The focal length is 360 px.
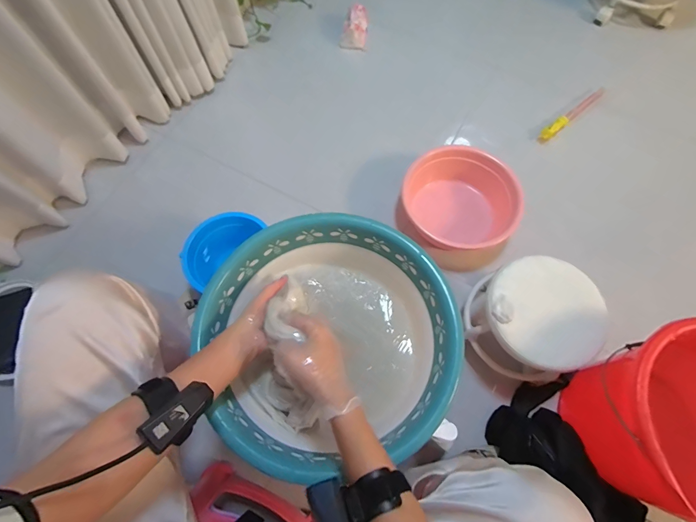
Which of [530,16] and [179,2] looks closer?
[179,2]

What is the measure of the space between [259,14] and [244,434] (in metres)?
1.548

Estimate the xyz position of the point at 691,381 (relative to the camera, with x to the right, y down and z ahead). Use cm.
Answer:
(80.2, 28.1, 83.5)

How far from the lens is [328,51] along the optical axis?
1.263m

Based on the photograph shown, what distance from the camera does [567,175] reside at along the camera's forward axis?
5.188 ft

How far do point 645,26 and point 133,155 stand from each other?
1.884 meters

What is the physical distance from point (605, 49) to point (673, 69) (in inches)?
9.83

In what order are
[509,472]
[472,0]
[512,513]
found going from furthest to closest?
[472,0] → [509,472] → [512,513]

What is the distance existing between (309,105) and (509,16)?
107.5 cm

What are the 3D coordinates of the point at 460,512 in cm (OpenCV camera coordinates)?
(12.0, 26.8, 38.1)

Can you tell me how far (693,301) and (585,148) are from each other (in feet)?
2.392

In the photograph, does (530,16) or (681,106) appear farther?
(530,16)

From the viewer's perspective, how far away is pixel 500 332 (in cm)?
69.9

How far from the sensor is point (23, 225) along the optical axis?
98.5 cm

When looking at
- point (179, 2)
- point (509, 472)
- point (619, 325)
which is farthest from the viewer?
point (619, 325)

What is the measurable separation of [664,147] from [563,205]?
0.383 metres

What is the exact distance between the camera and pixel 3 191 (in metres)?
1.006

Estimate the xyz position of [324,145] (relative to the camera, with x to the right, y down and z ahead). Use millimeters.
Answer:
(-78, -388, 1207)

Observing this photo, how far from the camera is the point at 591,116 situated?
1514mm

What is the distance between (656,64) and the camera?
1.388 m

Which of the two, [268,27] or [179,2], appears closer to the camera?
[179,2]

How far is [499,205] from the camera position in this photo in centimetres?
87.5

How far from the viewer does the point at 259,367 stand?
55.5cm
